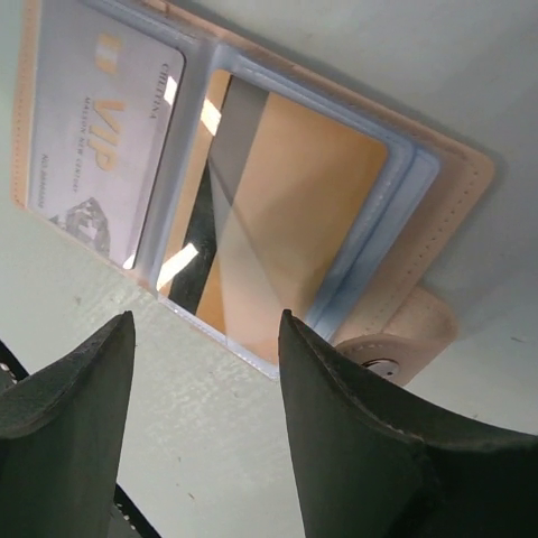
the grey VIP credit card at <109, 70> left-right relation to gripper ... left
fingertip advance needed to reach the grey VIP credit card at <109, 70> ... 7 cm
